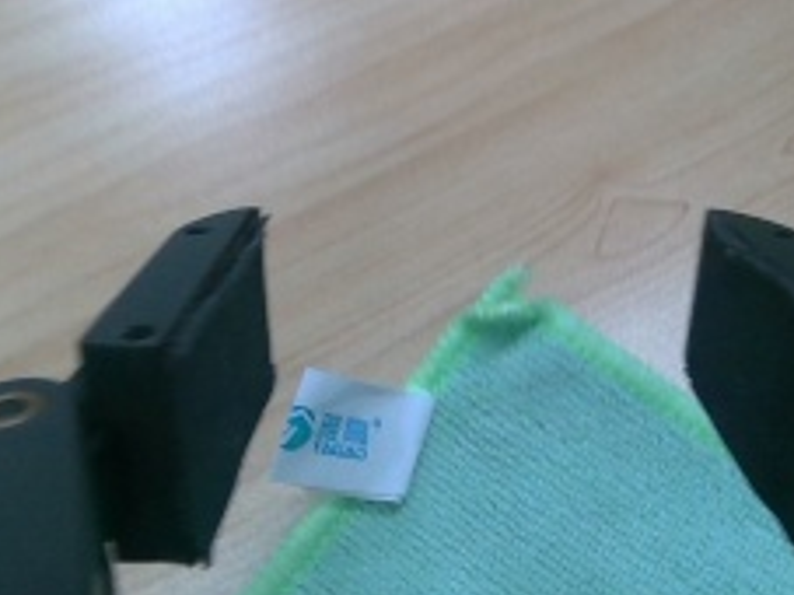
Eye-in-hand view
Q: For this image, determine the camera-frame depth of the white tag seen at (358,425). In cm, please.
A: 16.2 cm
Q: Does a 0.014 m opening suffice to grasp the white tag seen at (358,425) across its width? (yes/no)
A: no
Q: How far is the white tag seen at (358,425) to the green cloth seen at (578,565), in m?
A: 0.053 m
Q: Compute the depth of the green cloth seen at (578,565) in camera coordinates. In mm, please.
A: 149 mm
